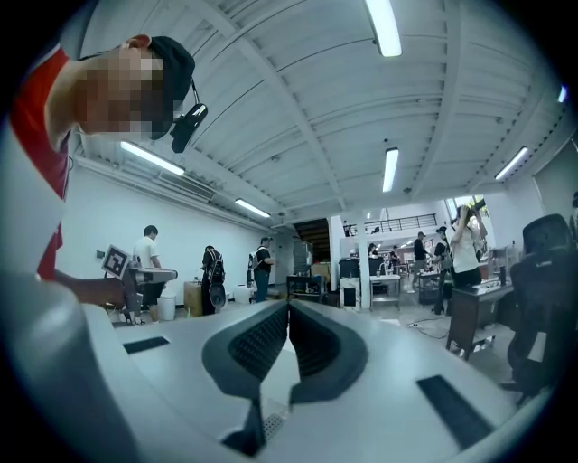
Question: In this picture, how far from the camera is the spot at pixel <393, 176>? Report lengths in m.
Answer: Estimated at 2.00 m.

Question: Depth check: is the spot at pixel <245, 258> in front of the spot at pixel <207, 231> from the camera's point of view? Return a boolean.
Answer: False

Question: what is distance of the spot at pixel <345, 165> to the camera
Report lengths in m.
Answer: Depth: 2.35 m.

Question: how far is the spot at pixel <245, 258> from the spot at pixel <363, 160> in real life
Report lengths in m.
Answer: Close to 4.48 m.

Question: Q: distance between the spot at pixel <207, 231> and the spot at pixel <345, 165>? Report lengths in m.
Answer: roughly 3.90 m

